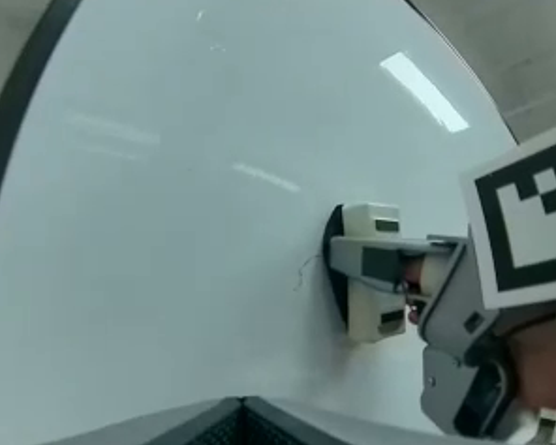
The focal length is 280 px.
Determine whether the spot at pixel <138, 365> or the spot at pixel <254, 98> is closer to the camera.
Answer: The spot at pixel <138, 365>.
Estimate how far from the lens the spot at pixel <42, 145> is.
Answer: 0.137 meters.
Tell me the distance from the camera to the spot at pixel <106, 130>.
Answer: 0.161 meters.
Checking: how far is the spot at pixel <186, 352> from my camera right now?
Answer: 0.162 meters.
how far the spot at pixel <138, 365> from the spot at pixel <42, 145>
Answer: 0.151 meters.
